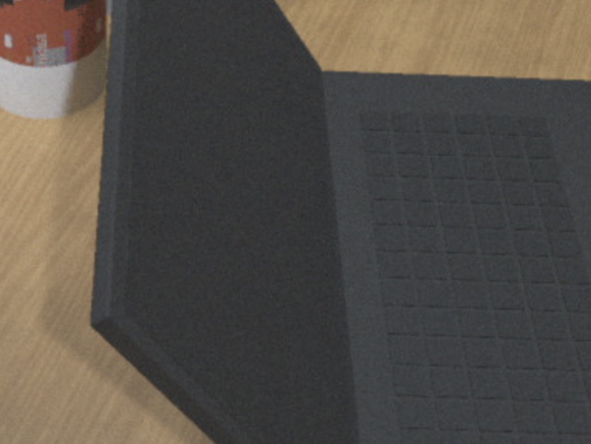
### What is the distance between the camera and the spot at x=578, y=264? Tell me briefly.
698 mm from the camera.

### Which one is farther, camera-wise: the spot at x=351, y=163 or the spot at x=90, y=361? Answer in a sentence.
The more distant is the spot at x=351, y=163.

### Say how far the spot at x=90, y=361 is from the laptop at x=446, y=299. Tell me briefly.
Close to 188 mm.

